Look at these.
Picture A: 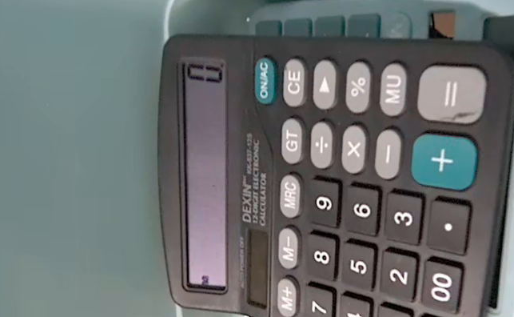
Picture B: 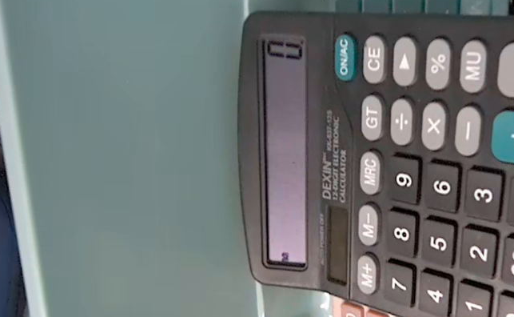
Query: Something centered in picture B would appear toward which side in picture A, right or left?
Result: Left
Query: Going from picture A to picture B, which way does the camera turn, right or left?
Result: Left
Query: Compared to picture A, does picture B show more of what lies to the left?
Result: Yes
